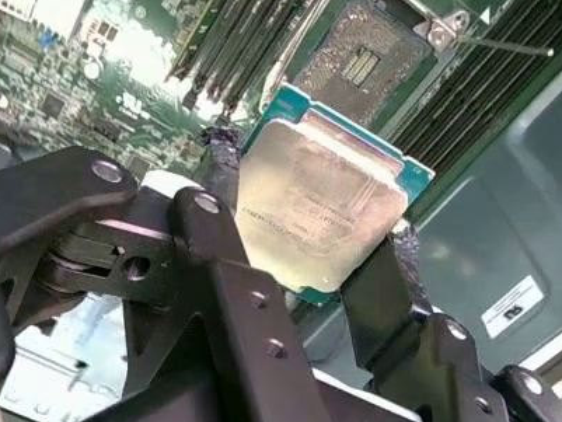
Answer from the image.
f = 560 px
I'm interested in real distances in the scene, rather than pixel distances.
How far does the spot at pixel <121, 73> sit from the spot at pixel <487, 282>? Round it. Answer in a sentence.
The actual distance between the spot at pixel <487, 282> and the spot at pixel <121, 73> is close to 9 inches.
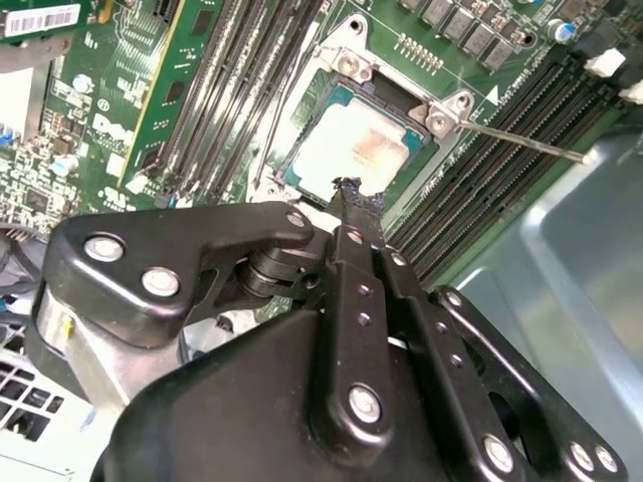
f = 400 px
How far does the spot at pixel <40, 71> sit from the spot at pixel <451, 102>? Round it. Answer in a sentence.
The actual distance between the spot at pixel <451, 102> and the spot at pixel <40, 71> is close to 7 inches.
